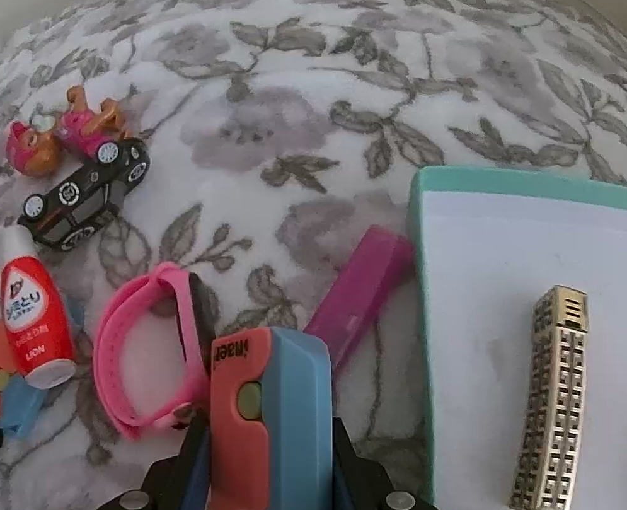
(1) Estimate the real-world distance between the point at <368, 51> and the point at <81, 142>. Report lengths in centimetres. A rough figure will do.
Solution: ~18 cm
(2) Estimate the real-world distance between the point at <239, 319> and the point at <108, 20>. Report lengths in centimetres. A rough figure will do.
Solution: ~35 cm
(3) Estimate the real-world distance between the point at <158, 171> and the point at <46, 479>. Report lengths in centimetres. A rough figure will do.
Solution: ~16 cm
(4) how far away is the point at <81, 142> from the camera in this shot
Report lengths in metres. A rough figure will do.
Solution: ~0.18 m
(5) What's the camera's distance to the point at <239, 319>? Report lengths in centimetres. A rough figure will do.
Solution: ~15 cm
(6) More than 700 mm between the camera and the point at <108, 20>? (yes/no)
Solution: no
